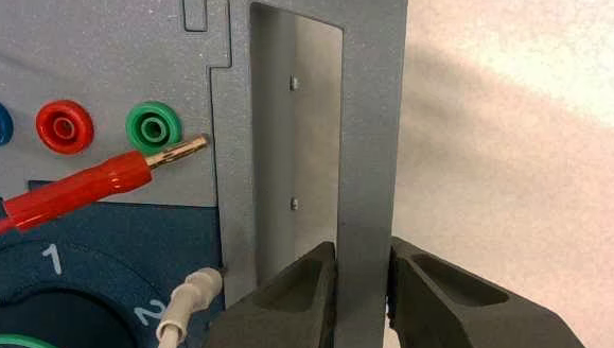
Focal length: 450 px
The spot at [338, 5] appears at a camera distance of 104 mm.
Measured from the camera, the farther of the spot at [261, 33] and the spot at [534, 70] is the spot at [534, 70].
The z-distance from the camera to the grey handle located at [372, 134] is 112 mm.
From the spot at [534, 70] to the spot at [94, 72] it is 165 mm.
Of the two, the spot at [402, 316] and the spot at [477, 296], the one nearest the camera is the spot at [477, 296].
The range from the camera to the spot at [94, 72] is 115 mm.
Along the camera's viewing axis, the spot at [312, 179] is 200 mm out.
